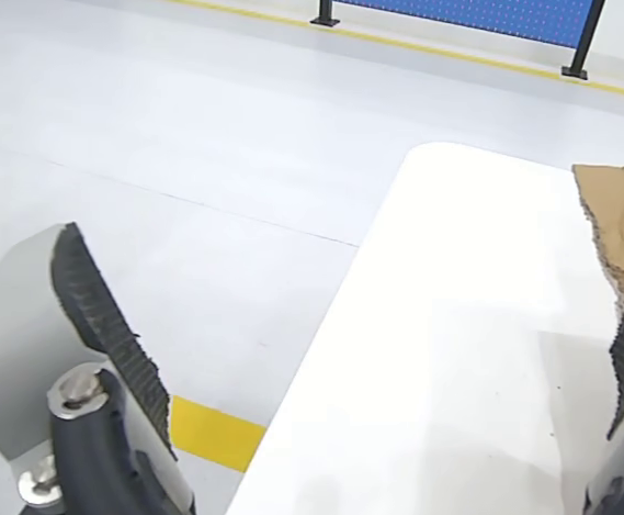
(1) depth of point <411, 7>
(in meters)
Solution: Approximately 2.789 meters.
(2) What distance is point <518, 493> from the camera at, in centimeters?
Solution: Approximately 24.1 centimeters.
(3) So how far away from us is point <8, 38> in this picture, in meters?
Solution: Approximately 2.510 meters.
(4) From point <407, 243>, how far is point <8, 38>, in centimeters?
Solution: Approximately 276.9 centimeters.
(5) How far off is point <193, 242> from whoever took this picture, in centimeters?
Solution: Approximately 146.0 centimeters.
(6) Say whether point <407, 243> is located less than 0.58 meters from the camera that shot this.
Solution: Yes.
